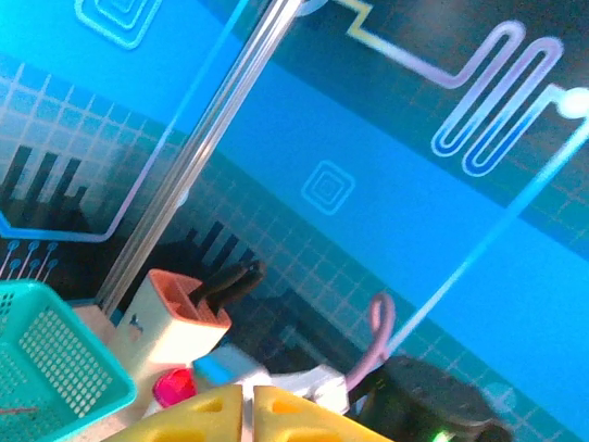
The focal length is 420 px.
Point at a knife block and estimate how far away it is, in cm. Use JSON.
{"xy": [165, 332], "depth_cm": 63.7}
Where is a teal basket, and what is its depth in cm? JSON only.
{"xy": [10, 337], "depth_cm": 66.0}
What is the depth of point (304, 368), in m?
0.740
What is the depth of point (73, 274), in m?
0.828
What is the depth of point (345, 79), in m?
0.698
